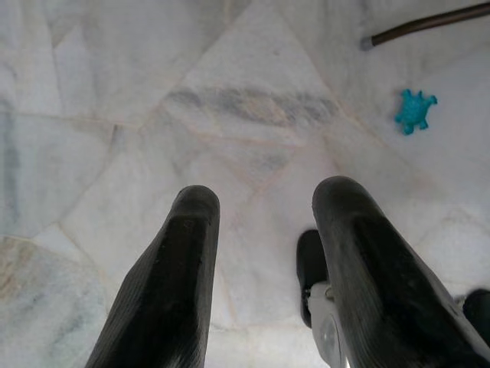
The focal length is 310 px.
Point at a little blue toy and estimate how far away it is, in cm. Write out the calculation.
Pixel: (413, 110)
Endpoints: (405, 135), (421, 91)
Size in the image = sqrt((421 - 405)^2 + (135 - 91)^2) = 47 px
True size: about 9.3 cm
Distance = focal length * true size / size in the image = 310 * 9.3 / 47 = 61.3 cm
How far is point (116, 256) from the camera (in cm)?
69.4
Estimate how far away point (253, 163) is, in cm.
66.8
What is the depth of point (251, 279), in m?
0.652
